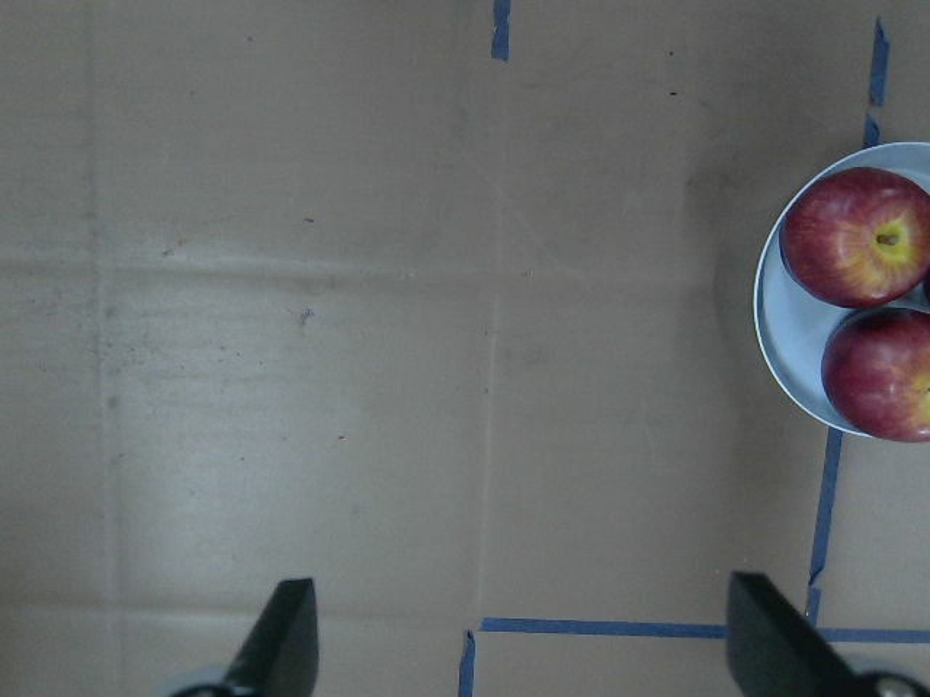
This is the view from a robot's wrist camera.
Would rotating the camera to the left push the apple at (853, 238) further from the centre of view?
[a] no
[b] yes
b
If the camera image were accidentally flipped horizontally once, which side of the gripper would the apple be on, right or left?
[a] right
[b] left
b
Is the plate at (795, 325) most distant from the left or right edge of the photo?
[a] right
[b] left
b
